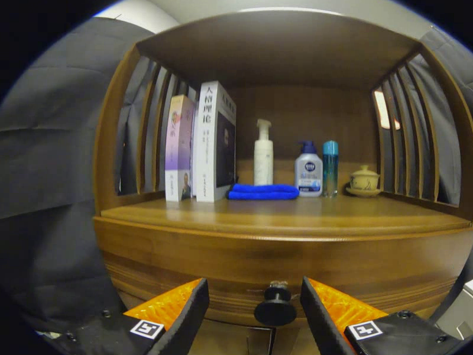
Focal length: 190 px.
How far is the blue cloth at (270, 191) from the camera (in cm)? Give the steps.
True size ≈ 13.0 cm
Opposite edges: (229, 191), (298, 191)
Size in pixels = 298 - 229 = 69 px
Distance = focal length * true size / size in pixels = 190 * 13.0 / 69 = 35.8 cm
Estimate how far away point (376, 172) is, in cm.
47.4
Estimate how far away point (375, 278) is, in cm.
16.8
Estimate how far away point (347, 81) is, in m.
0.39
